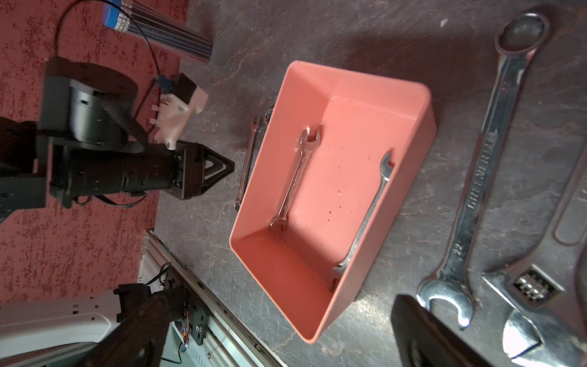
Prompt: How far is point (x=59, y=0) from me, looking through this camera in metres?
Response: ~0.495 m

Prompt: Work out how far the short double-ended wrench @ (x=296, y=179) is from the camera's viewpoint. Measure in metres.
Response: ~0.348 m

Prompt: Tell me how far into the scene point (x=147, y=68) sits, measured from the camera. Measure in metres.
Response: ~0.656 m

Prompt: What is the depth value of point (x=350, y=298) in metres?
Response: ~0.272 m

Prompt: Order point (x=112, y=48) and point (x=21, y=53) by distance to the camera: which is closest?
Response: Point (x=21, y=53)

